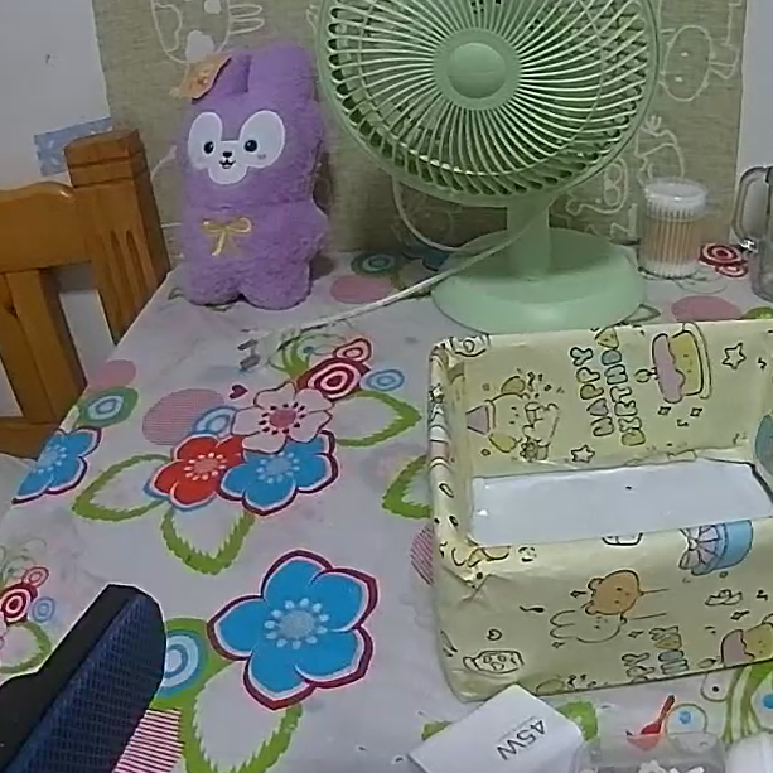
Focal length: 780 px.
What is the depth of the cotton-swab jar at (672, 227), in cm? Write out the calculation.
Physical size ~ 8.7 cm
Opposite edges: (669, 276), (676, 178)
Size in pixels = sqrt((676 - 669)**2 + (276 - 178)**2) = 98 px
Distance from the camera = focal length * physical size / size in pixels = 780 * 8.7 / 98 = 69.2 cm
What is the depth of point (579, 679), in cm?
31.6
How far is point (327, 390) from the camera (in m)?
0.54
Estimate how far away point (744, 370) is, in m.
0.41
